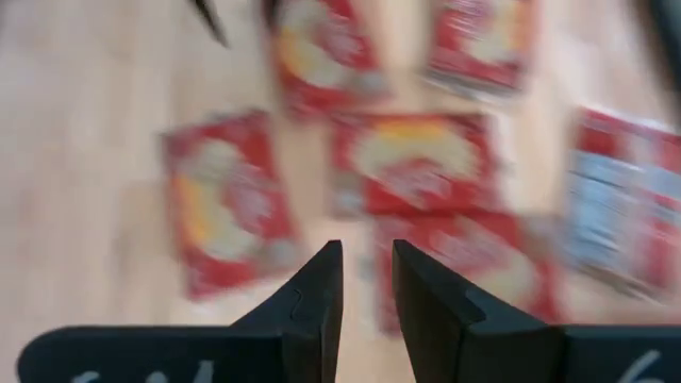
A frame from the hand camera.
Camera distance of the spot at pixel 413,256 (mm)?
92 millimeters
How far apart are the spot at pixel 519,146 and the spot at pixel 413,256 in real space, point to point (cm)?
30.4 centimeters
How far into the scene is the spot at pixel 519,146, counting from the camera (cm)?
34.1 centimeters
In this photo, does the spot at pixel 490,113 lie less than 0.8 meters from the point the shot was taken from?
Yes
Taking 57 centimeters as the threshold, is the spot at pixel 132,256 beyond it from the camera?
No
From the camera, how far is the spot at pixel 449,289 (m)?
0.072 meters
